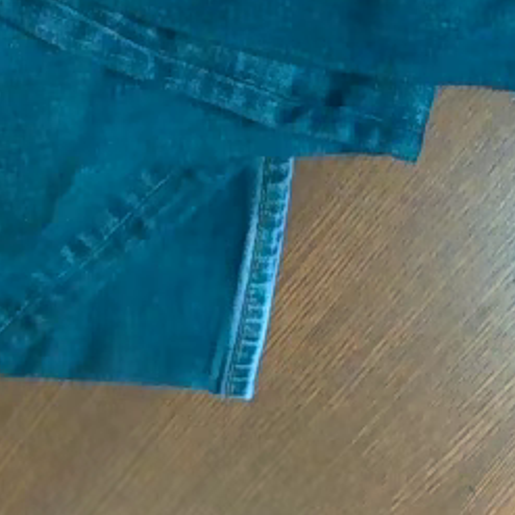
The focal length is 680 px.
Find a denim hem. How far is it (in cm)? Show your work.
Position in the image: (276, 174)
Endpoints: (235, 395), (282, 160)
Size in the image = sqrt((282 - 235)^2 + (395 - 160)^2) = 240 px
Real size: about 10.2 cm
Depth = focal length * real size / size in the image = 680 * 10.2 / 240 = 28.9 cm
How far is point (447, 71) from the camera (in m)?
0.245
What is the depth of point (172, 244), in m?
0.285
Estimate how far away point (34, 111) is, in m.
0.222
